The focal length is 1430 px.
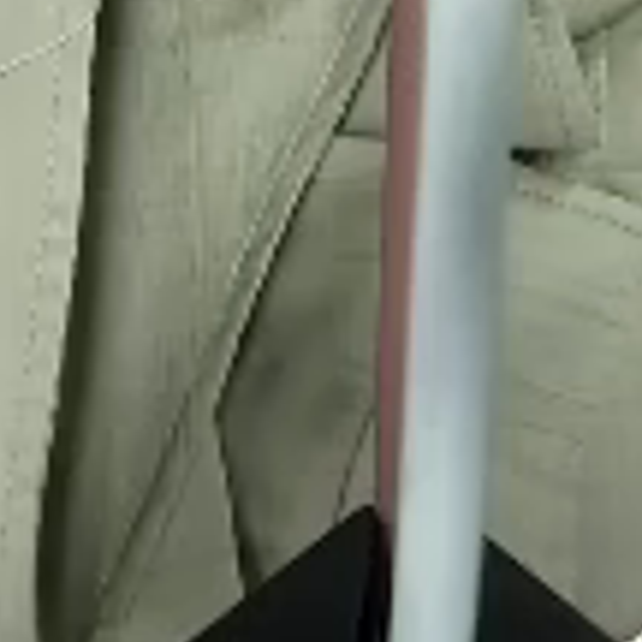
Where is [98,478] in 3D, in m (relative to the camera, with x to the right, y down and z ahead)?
(-0.041, 0.029, 0.265)

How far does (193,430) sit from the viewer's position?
0.905ft

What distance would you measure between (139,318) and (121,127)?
3.6 cm

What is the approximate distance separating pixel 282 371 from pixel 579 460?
0.068 meters

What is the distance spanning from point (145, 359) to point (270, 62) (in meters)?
0.062

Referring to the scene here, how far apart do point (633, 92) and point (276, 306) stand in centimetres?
9.9

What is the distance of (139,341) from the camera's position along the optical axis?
269 mm

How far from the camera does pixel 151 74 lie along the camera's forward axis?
0.891 feet

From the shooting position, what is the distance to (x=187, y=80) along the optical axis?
0.896 ft

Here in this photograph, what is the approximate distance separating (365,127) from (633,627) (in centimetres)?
12.1

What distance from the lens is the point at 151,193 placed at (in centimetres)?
27.0

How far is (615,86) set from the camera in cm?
32.3

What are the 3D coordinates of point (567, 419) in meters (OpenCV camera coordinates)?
(0.053, 0.021, 0.306)

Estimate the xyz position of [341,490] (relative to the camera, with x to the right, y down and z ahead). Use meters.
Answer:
(0.004, 0.035, 0.293)

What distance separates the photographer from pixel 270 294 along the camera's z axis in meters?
0.291

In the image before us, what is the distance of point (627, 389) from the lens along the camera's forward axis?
0.309 m

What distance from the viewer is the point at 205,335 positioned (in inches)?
10.83

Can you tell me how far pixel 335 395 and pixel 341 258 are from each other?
28 millimetres
